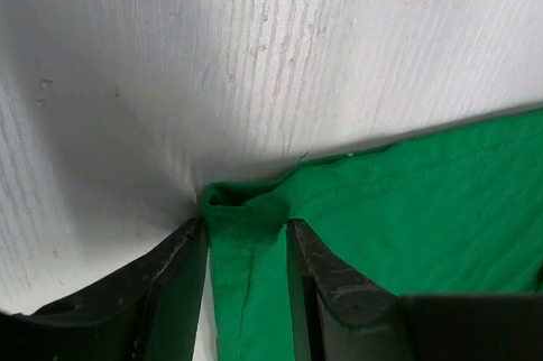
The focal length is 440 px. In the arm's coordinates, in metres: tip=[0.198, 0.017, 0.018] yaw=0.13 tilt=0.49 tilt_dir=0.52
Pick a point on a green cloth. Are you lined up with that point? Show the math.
Green cloth: at (500, 204)
Going straight down, the gripper lands at: (241, 219)
Error right in the image ≈ 0.145 m
Error up in the image ≈ -0.051 m (as if seen from straight overhead; perspective puts the point's pixel above the landing spot)
Image right, in the arm's axes = (cos(yaw), sin(yaw)) = (cos(0.13), sin(0.13)) = (0.992, 0.130)
Image up, in the arm's axes = (-sin(yaw), cos(yaw)) = (-0.130, 0.992)
Move = error right × image right + error up × image up = 0.145 × (0.992, 0.130) + (-0.051) × (-0.130, 0.992) = (0.150, -0.032) m
Target = tip + move = (0.198, 0.017) + (0.150, -0.032) = (0.348, -0.015) m
Distance to move = √(0.150² + (-0.032)²) = 0.153 m
Lined up (within 0.02 m)? 0.153 ≥ 0.02, so no
